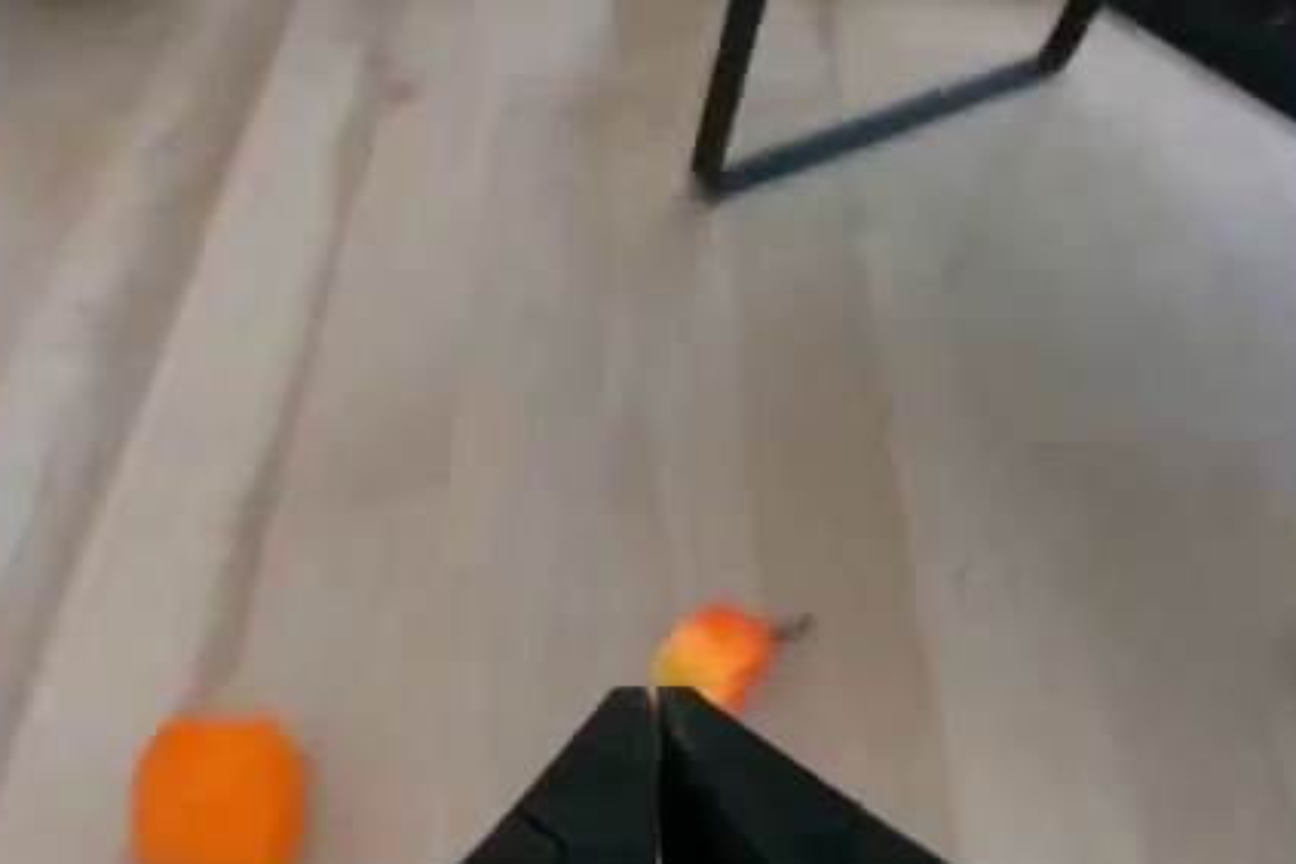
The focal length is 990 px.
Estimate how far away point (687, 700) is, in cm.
10.2
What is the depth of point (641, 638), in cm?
27.0
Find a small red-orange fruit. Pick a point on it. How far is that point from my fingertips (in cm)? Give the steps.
Where the fingertips would meet: pixel (648, 727), depth ≈ 10.9 cm
Small red-orange fruit: pixel (718, 651), depth ≈ 24.1 cm
Ahead = object depth − fingertip depth = 24.1 − 10.9 = 13.2 cm
Right of the fingertips ≈ 3.0 cm
Down from the fingertips ≈ 0.4 cm
Distance = √(ahead² + right² + down²) = √(13.2² + 3.0² + 0.4²) = 13.5 cm
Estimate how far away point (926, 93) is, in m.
0.435
